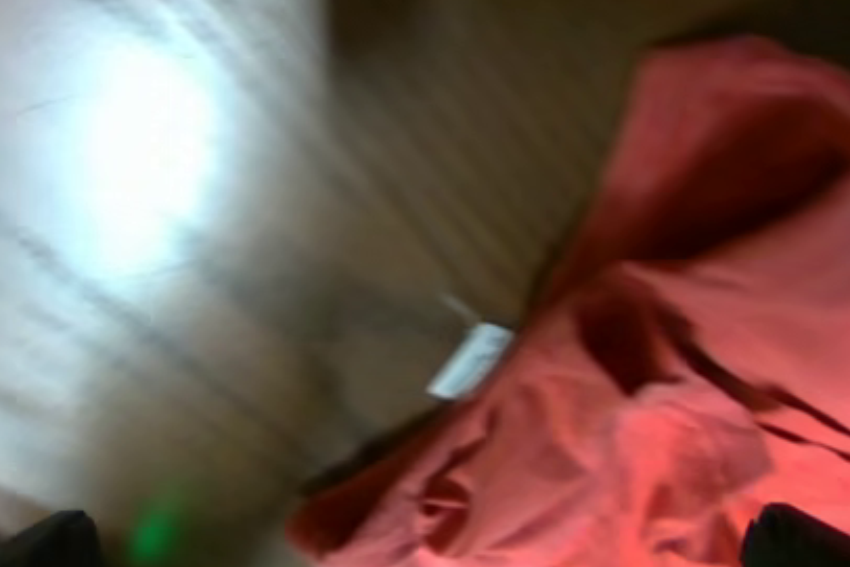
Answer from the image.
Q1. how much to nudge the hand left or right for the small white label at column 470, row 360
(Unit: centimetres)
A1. Right: 1.5 cm

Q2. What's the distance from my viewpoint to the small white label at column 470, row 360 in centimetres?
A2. Roughly 21.2 cm

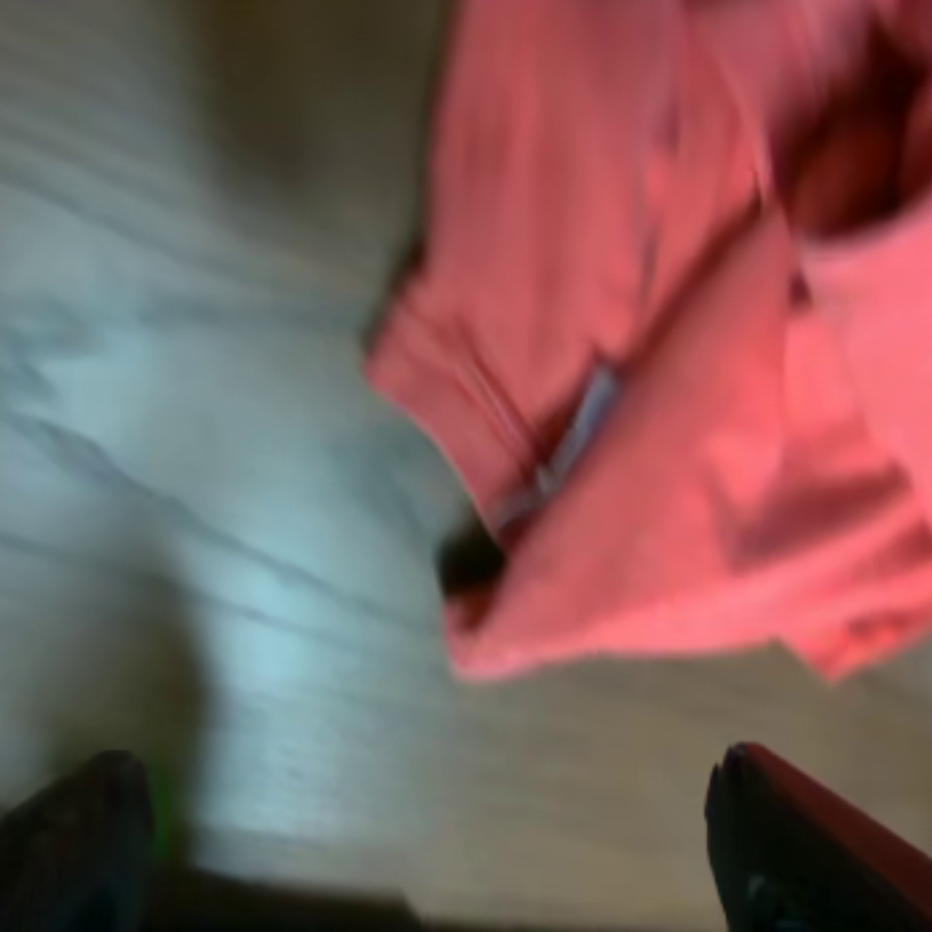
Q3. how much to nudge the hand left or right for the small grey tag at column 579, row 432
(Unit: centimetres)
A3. Right: 3.6 cm

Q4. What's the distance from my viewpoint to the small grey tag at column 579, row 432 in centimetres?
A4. Roughly 21.2 cm

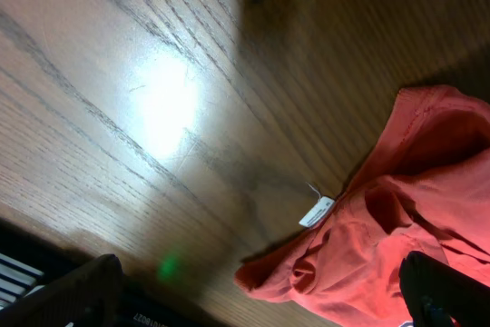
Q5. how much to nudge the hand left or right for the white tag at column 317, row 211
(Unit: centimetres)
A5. Right: 4.1 cm

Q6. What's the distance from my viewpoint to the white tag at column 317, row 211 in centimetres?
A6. Roughly 21.4 cm

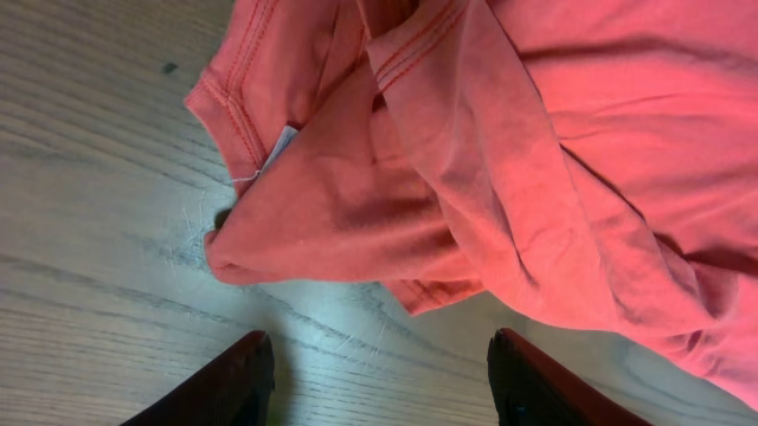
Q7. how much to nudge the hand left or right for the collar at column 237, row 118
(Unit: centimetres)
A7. Left: 7.2 cm

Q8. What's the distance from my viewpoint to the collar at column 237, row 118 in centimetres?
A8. Roughly 19.3 cm

